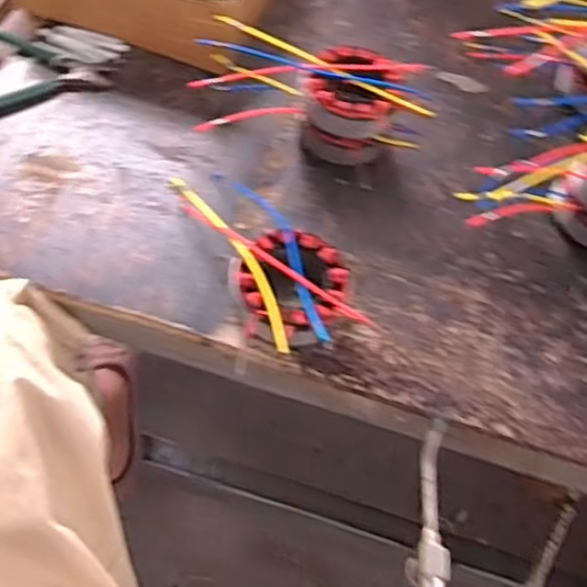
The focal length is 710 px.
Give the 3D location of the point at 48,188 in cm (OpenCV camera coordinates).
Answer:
(-20.7, -9.0, 58.1)

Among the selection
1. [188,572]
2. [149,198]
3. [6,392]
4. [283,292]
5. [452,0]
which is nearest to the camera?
[6,392]

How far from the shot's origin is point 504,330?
581 millimetres

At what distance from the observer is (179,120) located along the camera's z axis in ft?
2.075

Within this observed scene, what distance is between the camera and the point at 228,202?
59.6cm

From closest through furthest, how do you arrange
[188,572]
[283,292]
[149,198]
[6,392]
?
[6,392] → [283,292] → [149,198] → [188,572]

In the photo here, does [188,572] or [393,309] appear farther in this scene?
[188,572]

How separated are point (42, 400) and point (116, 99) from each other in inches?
11.61

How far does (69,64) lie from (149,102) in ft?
0.297

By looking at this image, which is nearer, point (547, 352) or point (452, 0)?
point (547, 352)

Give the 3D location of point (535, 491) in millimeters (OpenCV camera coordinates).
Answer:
(336, 267, 1080)

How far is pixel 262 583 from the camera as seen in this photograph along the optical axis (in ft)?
3.270

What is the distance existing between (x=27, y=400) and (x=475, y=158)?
446mm

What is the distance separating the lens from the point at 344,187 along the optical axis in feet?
2.054

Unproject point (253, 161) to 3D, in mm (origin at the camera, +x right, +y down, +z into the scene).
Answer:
(-37, -122, 634)

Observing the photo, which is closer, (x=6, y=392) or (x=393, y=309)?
(x=6, y=392)

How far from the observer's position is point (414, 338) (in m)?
0.565

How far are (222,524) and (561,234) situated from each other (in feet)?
2.025

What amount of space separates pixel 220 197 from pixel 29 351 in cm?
20.2

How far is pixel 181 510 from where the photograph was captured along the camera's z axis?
1006 millimetres

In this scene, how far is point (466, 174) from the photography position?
664 mm

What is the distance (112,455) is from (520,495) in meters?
0.598

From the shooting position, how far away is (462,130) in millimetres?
675
